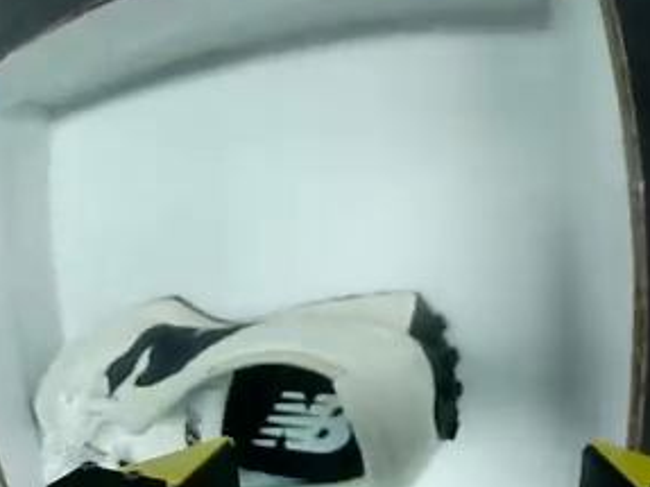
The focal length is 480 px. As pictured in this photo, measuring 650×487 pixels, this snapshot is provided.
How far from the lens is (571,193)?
22.7 centimetres

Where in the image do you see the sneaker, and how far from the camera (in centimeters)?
(252, 404), 23.5 centimeters

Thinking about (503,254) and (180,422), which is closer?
(180,422)

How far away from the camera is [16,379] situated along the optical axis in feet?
0.947

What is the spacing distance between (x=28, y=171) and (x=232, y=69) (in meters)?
0.182

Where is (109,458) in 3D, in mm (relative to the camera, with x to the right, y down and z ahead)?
(-122, 112, 223)

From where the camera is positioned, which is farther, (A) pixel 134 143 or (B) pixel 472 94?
(A) pixel 134 143

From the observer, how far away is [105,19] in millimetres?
214

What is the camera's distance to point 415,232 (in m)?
0.255

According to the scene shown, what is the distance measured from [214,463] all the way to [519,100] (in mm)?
228

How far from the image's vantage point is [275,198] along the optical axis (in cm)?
28.0

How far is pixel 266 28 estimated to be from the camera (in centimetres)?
25.3

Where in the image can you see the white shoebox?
(603, 166)

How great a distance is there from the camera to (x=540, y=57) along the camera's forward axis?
0.759 feet

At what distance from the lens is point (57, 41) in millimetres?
226

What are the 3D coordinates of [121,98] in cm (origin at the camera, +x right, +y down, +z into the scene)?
(-15.3, -10.6, 31.9)

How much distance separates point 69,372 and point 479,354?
256 mm

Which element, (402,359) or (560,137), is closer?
(402,359)

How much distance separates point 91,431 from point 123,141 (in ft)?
0.637
